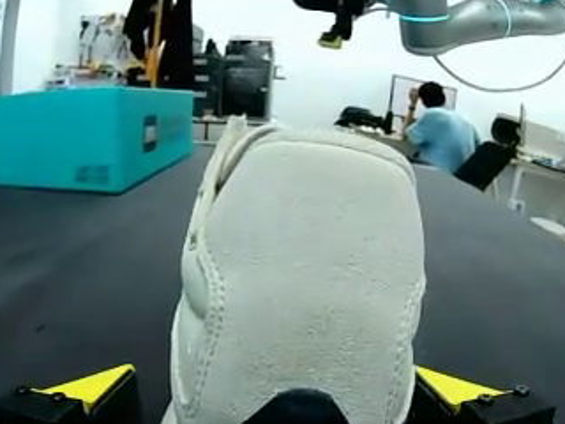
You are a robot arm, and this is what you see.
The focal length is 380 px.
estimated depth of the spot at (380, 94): 3.06 m
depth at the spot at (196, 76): 2.66 m
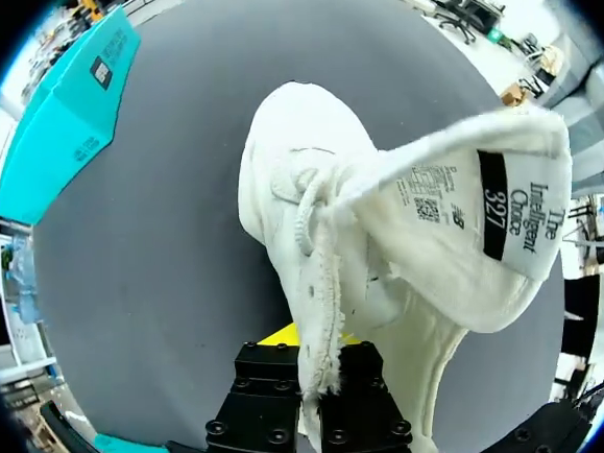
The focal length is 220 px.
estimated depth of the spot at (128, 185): 0.20 m
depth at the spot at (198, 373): 0.16 m
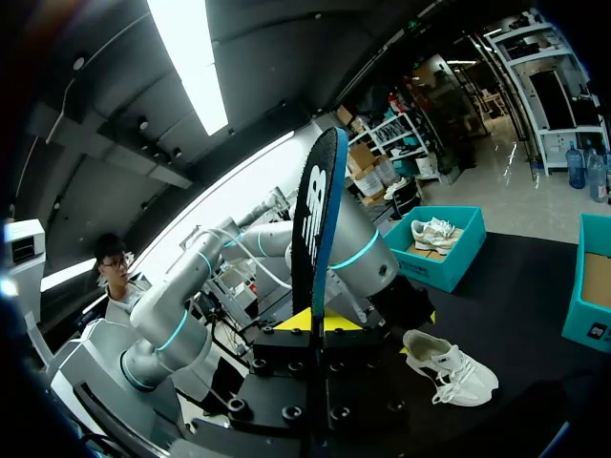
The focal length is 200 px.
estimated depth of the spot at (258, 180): 4.47 m
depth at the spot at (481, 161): 2.55 m
